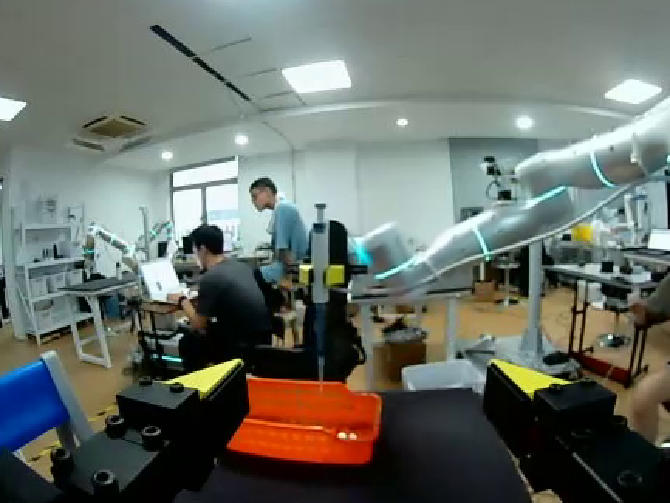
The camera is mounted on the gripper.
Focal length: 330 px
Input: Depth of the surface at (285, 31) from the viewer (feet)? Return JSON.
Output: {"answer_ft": 6.8}
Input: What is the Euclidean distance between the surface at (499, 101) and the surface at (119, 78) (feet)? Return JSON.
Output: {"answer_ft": 13.6}
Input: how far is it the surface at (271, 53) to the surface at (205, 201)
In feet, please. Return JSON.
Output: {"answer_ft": 12.9}
